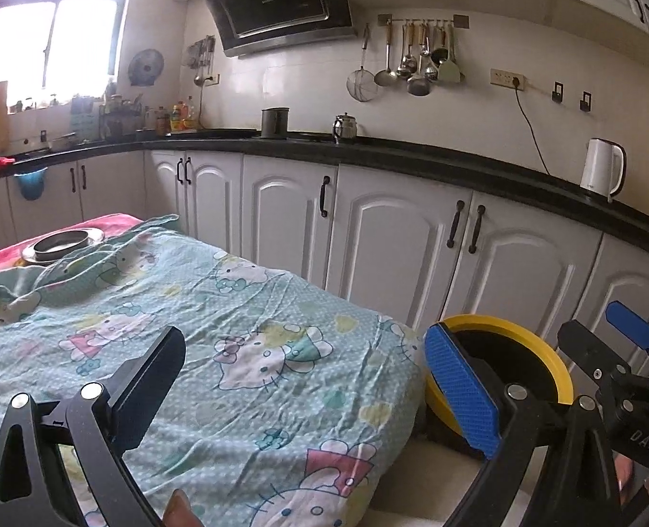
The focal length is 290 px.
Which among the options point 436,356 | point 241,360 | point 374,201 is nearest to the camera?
point 436,356

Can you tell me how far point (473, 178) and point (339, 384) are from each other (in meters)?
0.605

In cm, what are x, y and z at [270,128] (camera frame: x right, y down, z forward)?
(-24.3, -62.5, 125.0)

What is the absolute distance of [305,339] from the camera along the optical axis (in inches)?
12.45

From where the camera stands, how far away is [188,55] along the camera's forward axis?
1.668 metres

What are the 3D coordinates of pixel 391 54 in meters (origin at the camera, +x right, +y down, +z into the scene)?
(0.329, -0.946, 1.077)

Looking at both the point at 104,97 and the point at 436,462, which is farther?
the point at 104,97

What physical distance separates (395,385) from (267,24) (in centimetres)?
172.8

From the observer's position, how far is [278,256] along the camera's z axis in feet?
3.496

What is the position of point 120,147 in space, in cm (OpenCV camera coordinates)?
(-109.1, -62.2, 121.7)

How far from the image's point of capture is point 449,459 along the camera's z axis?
0.252 meters

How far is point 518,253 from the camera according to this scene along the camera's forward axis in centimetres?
63.9

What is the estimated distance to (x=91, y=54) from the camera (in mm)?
1119

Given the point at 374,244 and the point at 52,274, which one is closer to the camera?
the point at 52,274

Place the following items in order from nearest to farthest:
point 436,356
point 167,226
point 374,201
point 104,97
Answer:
1. point 436,356
2. point 167,226
3. point 374,201
4. point 104,97

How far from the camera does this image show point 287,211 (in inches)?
38.41

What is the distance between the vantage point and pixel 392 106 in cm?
118.3

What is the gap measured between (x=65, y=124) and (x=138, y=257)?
175.7 centimetres

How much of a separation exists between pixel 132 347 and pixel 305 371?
0.600 feet

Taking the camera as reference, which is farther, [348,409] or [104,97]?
[104,97]

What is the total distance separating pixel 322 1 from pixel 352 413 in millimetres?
1533

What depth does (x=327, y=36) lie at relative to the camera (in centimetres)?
113.0

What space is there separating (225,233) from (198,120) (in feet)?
3.699
